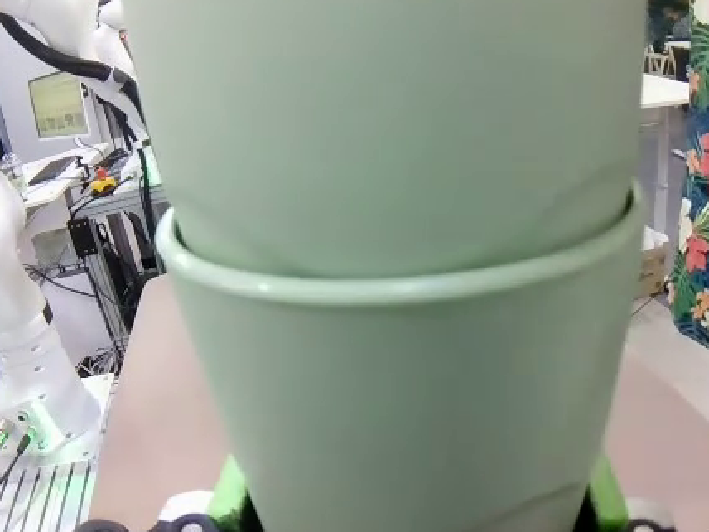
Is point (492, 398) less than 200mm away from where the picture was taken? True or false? True
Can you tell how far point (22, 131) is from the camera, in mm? Approximately 4777mm
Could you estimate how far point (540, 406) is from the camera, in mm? Approximately 76mm
